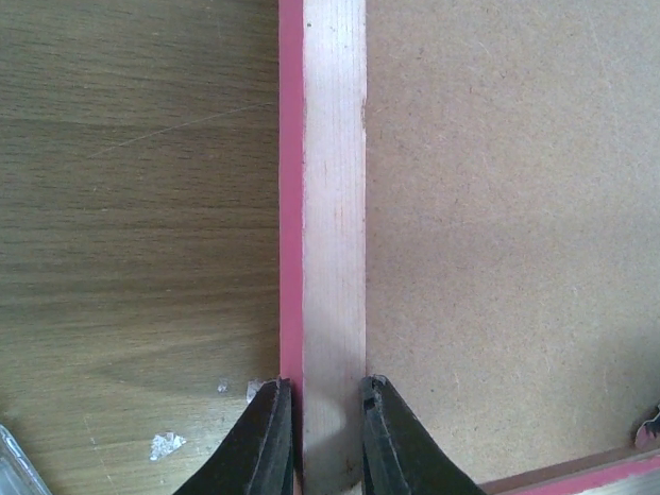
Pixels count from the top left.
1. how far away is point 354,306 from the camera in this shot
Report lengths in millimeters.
Around 84 mm.
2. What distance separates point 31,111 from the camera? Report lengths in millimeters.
Roughly 121 mm.
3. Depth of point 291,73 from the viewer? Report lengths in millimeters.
I'd estimate 91 mm.
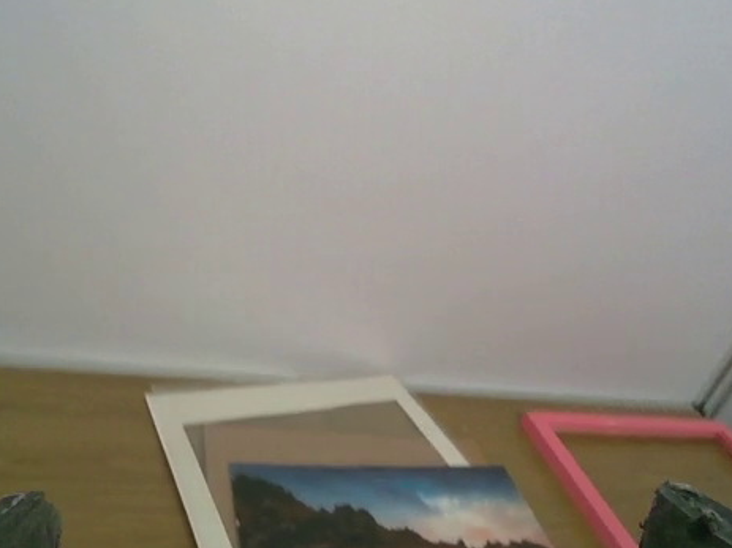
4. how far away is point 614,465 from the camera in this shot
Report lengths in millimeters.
Around 733 mm.
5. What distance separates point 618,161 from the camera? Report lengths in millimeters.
Roughly 693 mm.
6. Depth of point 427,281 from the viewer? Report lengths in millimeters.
I'd estimate 707 mm.
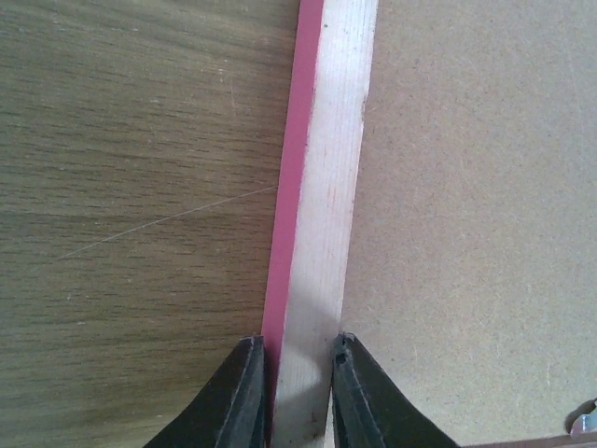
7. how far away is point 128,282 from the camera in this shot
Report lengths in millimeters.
Around 91 mm.
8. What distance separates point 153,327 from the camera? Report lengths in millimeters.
Roughly 93 mm.
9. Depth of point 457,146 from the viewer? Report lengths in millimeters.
I'd estimate 120 mm.
